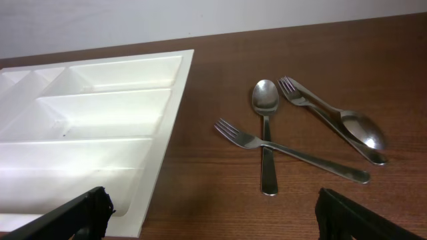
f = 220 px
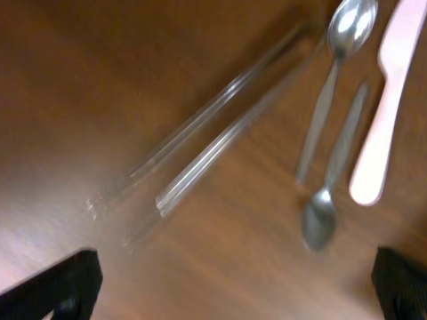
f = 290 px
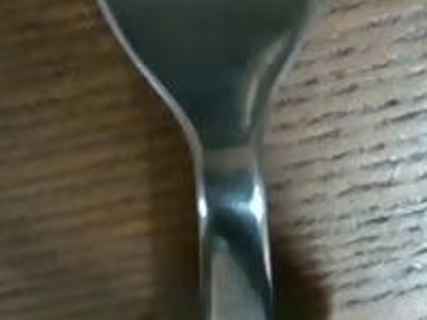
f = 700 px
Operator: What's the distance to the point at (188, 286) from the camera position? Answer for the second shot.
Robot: The camera is 254 mm from the point at (188, 286).
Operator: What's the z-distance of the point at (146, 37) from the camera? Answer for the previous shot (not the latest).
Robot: Roughly 241 mm.
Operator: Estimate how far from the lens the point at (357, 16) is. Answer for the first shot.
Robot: Roughly 523 mm.
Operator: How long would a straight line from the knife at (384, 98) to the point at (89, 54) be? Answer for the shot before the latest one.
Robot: They're about 241 mm apart.
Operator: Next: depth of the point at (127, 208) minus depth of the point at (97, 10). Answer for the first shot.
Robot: -290 mm, approximately.
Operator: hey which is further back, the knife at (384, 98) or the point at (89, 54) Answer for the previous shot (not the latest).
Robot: It's the point at (89, 54).
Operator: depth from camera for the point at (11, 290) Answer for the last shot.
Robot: It's roughly 93 mm from the lens.
